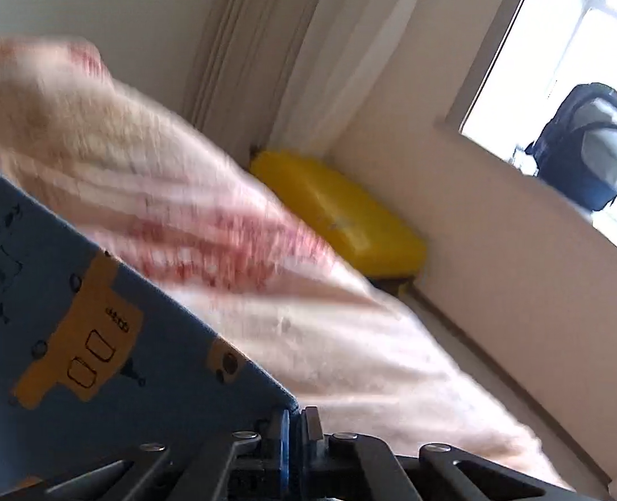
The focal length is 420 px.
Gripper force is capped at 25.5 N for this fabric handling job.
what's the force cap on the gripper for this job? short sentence The gripper force is capped at 25.5 N.
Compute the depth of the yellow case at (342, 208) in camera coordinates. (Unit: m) 1.38 m
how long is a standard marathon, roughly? About 42.2 km
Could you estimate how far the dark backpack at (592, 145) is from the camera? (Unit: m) 1.12 m
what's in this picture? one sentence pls A dark gripper is at the edge of a blue fabric with orange prints, in front of a pale cover with reddish patches, with a yellow padded object, curtains and a dark bag by a window in the background.
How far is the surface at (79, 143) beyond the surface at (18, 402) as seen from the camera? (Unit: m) 0.19 m
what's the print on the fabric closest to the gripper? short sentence It has orange cartoon-like shapes with black line details on a blue background.
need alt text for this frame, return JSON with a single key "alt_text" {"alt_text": "Gripper at a blue printed fabric, with a pale rumpled cover, a yellow padded object and a window behind"}
